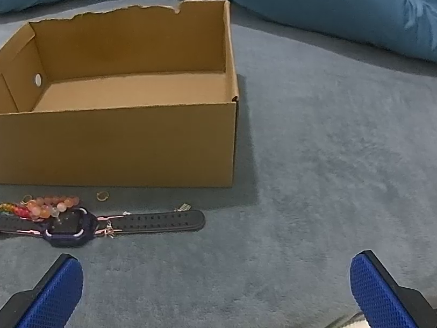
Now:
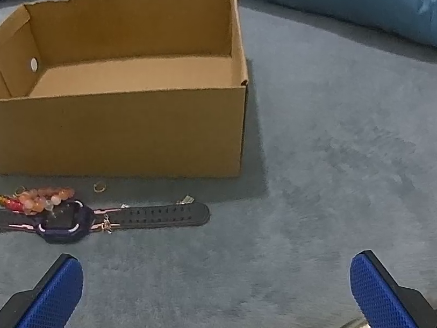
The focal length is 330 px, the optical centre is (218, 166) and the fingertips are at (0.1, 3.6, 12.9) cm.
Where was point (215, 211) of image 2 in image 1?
[210, 217]
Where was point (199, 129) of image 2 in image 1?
[195, 142]
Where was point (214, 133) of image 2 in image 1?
[208, 146]
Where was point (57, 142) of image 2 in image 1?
[63, 154]
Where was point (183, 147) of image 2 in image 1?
[180, 158]
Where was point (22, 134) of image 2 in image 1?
[30, 146]
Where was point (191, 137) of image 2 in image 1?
[187, 150]
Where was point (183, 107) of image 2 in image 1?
[180, 122]
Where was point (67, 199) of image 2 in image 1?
[72, 206]
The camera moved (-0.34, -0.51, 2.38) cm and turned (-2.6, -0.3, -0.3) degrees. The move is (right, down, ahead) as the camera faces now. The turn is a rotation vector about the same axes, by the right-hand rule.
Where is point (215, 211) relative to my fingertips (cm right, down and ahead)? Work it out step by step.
Same point in image 1: (210, 217)
Lens distortion: small
Corrected for the turn = (210, 217) rotated by (2.6, 0.3, 0.3) degrees = (212, 202)
Disparity in y = 202 − 211 = -9 px, too small to triangulate
Depth ≈ 28.8 cm
Right of the camera = (x − centre x) × depth ÷ focal length = (215 − 218) × 28.8 ÷ 330 = -0.3 cm
Down from the camera = (y − centre y) × depth ÷ focal length = (211 − 166) × 28.8 ÷ 330 = 3.9 cm
Offset = (right, down, depth) − fingertips = (-0.3, 3.9, 28.8) − (0.1, 3.6, 12.9) = (-0.4, 0.3, 15.9) cm
Between the fingers? no
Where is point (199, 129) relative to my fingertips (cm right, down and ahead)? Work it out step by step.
Same point in image 1: (195, 142)
Lens distortion: small
Corrected for the turn = (195, 142) rotated by (2.6, 0.3, 0.3) degrees = (197, 127)
Disparity in x = 197 − 199 = -2 px, too small to triangulate
Depth ≈ 25.5 cm
Right of the camera = (x − centre x) × depth ÷ focal length = (199 − 218) × 25.5 ÷ 330 = -1.5 cm
Down from the camera = (y − centre y) × depth ÷ focal length = (129 − 166) × 25.5 ÷ 330 = -2.9 cm
Offset = (right, down, depth) − fingertips = (-1.5, -2.9, 25.5) − (0.1, 3.6, 12.9) = (-1.6, -6.5, 12.6) cm
Between the fingers? no
